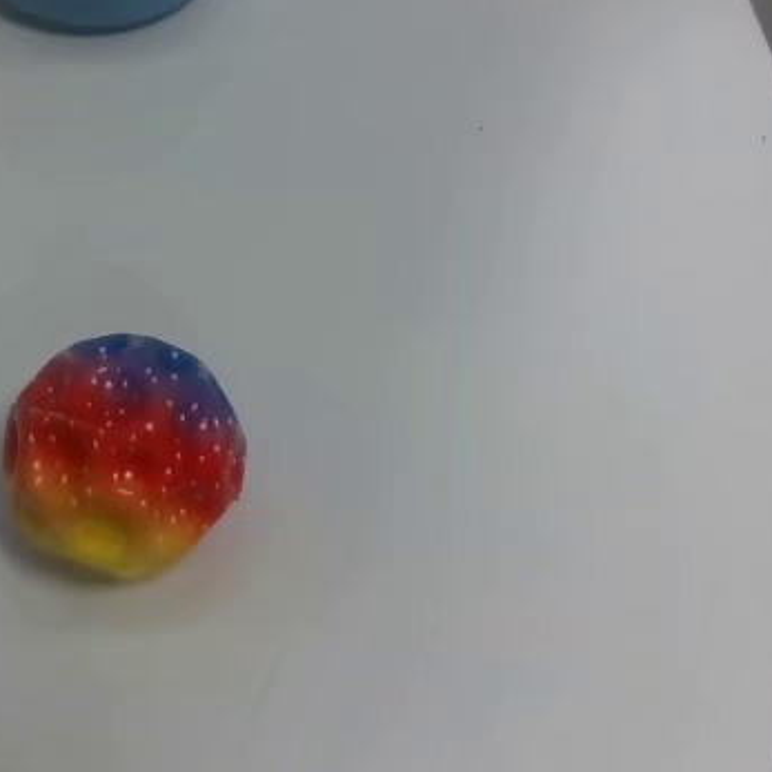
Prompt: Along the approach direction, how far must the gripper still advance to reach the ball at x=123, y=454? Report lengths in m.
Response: approx. 0.220 m

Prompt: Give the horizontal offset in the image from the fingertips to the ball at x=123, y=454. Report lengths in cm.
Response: left 3.2 cm

